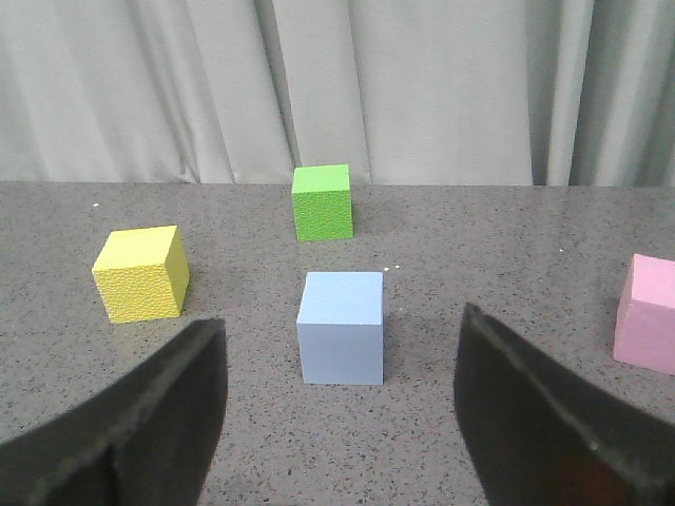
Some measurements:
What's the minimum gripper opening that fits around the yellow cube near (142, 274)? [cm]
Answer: approximately 9 centimeters
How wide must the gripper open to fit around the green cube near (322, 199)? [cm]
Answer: approximately 6 centimeters
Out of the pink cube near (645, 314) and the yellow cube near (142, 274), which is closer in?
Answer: the pink cube
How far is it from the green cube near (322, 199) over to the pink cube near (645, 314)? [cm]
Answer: approximately 30 centimeters
